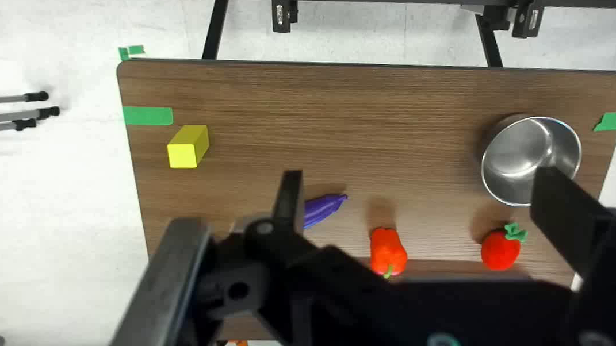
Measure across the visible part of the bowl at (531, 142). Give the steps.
Real size ≈ 12.1 cm
Opposite edges: (483, 182), (571, 128)
Size in pixels = √((571 - 483)² + (182 - 128)²) = 103 px
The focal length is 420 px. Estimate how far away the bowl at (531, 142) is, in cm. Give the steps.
Distance = focal length × real size / size in pixels = 420 × 12.1 / 103 = 49.3 cm
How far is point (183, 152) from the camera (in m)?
0.466
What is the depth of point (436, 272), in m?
0.628
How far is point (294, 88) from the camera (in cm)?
50.6
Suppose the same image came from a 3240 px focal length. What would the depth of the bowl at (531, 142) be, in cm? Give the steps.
Distance = focal length × real size / size in pixels = 3240 × 12.1 / 103 = 380.6 cm
